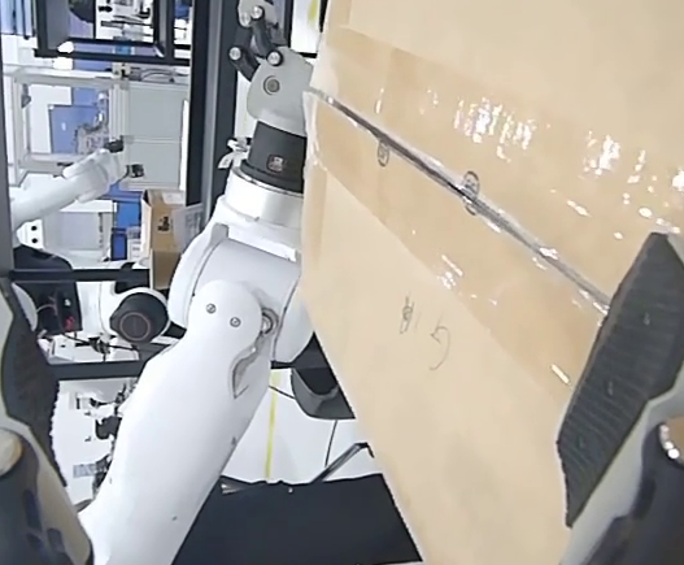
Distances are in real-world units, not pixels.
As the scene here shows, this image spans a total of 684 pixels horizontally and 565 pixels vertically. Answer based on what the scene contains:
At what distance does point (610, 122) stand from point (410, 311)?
0.375ft

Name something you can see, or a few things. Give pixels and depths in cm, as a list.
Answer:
- glossy tape (452, 179): 19.7 cm

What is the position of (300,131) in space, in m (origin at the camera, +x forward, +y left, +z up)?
(0.420, 0.028, 0.099)

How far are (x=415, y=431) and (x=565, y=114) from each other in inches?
5.10

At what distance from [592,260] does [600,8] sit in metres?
0.06

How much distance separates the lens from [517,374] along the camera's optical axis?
16.9 cm

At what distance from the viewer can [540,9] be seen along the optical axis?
14.9cm

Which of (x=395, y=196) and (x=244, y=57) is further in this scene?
(x=244, y=57)

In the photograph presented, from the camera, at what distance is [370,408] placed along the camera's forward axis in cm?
26.8

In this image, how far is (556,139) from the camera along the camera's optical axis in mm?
149

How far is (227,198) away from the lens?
445 millimetres

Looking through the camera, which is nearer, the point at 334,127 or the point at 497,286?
the point at 497,286

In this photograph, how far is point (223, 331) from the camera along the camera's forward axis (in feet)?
1.43

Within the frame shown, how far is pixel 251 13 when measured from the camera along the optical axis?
0.41 meters

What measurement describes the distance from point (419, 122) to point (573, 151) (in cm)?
7.9

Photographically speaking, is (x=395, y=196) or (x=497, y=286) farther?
(x=395, y=196)

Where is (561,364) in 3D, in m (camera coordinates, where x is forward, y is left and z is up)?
(0.156, -0.054, -0.021)

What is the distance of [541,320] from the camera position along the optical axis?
16.0 cm
